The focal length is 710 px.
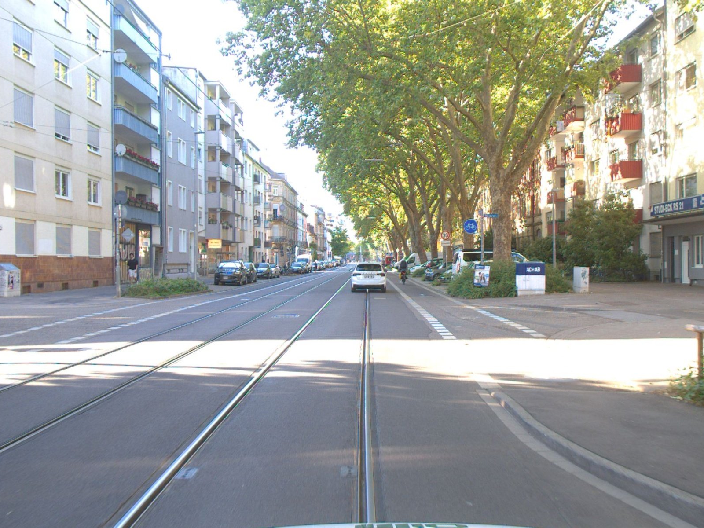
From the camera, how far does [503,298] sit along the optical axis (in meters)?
28.7

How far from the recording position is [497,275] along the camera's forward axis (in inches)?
1204

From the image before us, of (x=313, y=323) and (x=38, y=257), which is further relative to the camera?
(x=38, y=257)

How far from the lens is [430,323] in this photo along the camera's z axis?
1747 cm

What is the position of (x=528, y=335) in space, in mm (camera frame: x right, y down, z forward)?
(3620, 1400, 14451)

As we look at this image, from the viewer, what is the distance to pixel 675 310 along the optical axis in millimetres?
20511

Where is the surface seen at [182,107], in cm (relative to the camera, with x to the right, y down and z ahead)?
(-1393, -1227, 5893)

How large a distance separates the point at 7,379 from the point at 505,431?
7.03 meters

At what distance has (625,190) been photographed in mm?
41466

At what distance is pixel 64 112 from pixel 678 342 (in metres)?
32.3

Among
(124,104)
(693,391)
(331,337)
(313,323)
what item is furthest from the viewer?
(124,104)

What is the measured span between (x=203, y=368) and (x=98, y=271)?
3233 centimetres

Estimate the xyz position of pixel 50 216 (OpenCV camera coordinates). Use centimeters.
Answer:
(-1438, -216, 3439)

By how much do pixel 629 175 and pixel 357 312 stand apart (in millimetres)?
28311

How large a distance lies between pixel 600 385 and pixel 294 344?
609 centimetres

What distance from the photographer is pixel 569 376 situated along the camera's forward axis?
9.74 m

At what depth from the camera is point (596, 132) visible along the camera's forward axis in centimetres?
5198

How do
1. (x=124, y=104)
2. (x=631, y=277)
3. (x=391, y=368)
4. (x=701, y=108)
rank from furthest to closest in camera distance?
(x=124, y=104), (x=631, y=277), (x=701, y=108), (x=391, y=368)

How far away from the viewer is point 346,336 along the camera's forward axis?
46.7 feet

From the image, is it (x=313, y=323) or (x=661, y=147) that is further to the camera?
(x=661, y=147)

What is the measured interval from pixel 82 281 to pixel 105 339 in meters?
25.3

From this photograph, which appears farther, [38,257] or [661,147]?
[661,147]

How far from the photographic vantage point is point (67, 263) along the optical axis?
119 ft
